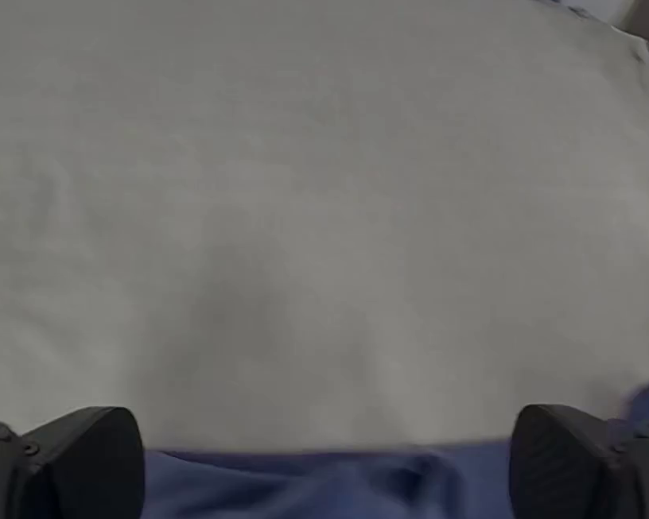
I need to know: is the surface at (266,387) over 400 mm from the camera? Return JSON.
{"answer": false}

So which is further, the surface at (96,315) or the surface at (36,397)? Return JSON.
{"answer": "surface at (96,315)"}

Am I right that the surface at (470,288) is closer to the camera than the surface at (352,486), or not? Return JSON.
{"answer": false}

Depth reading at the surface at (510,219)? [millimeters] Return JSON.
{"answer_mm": 383}

